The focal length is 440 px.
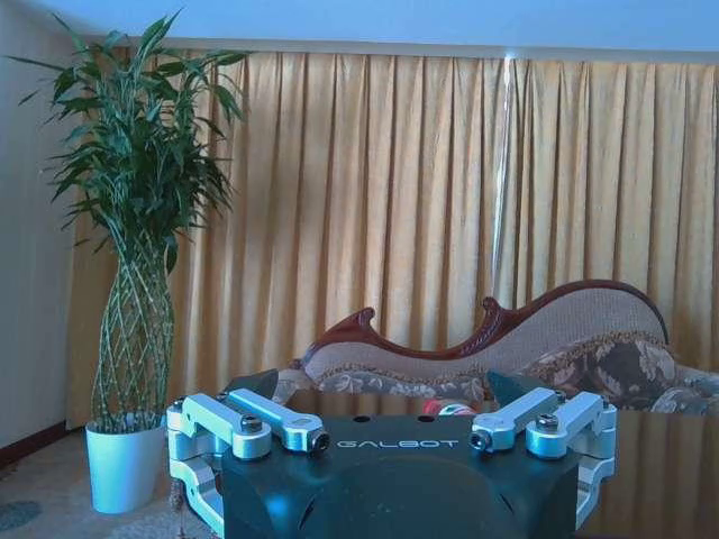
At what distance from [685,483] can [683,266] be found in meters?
2.493

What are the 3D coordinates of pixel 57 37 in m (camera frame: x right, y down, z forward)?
(-1.687, -1.319, 2.438)

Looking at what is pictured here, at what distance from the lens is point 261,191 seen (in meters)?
2.621

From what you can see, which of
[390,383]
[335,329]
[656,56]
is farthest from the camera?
[656,56]

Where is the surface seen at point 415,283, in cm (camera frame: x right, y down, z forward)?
(31.1, 5.0, 257.6)

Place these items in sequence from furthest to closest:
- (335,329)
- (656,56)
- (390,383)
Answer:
(656,56) > (335,329) > (390,383)

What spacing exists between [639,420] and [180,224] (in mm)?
1799

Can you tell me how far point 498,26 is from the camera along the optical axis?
212.9 cm

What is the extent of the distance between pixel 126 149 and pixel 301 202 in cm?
101.2

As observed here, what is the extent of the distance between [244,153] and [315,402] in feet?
6.901

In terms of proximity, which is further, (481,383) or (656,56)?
(656,56)

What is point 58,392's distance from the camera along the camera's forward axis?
259.3 centimetres

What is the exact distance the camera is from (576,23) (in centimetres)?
205.8

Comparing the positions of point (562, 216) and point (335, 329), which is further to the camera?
point (562, 216)

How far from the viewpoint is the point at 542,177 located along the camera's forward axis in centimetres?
257.5

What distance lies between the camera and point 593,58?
2.542 m

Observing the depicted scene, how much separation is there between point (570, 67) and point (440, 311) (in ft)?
5.334

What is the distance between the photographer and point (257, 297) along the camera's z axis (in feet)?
8.641

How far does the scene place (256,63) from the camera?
2.630 meters

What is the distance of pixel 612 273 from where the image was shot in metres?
2.536

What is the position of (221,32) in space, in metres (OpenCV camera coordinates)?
(-0.737, -1.283, 2.318)

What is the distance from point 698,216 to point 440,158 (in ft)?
4.986
